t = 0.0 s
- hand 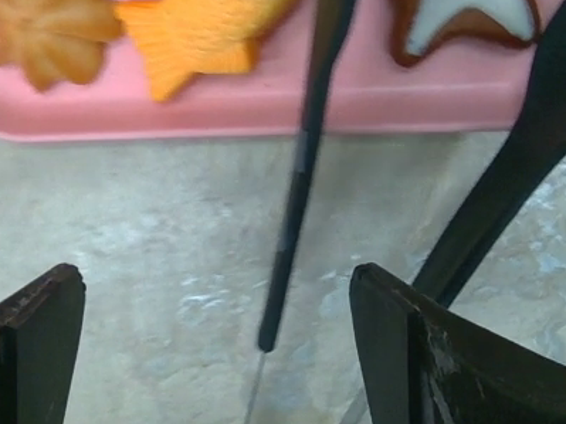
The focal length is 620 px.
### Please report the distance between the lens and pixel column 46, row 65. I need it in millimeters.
170

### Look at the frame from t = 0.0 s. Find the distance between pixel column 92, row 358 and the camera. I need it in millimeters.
221

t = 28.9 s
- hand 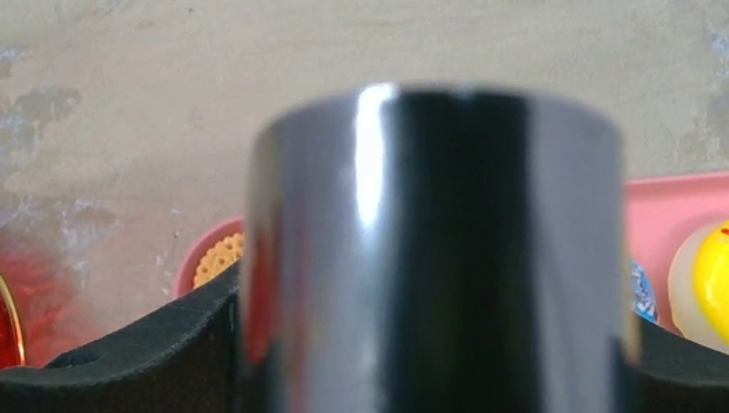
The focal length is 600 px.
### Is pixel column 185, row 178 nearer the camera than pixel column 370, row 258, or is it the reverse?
pixel column 370, row 258

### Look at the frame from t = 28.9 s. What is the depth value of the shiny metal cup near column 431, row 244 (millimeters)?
83

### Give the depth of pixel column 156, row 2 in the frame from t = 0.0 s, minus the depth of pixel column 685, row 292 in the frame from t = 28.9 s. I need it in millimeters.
-74

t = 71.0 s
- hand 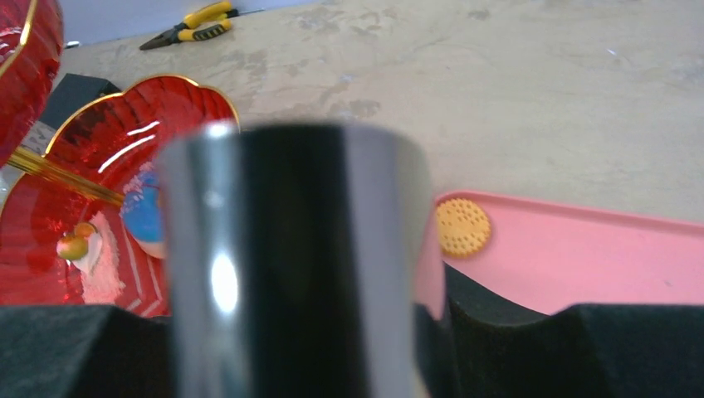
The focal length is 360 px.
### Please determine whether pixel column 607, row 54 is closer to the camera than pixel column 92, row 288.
nope

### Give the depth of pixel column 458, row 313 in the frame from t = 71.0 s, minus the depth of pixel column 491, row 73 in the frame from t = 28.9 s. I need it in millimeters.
-242

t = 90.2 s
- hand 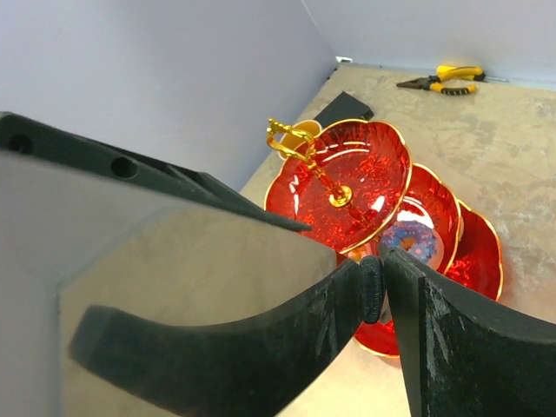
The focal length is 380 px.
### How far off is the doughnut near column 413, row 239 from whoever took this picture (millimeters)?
391

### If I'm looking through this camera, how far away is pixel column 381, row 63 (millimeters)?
840

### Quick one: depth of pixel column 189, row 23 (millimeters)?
735

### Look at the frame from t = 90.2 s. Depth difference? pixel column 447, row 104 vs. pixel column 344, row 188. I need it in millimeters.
277

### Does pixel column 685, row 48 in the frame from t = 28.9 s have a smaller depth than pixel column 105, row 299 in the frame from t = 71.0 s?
nope

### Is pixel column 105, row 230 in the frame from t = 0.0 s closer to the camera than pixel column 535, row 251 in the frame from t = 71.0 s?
yep

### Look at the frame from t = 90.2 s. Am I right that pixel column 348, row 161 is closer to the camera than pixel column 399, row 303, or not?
nope

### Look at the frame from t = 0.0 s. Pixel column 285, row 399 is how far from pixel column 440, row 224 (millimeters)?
84

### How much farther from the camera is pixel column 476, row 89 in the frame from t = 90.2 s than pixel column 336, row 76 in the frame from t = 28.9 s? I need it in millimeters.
299

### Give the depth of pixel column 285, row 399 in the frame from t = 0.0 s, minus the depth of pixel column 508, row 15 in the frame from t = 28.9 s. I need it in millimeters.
-107

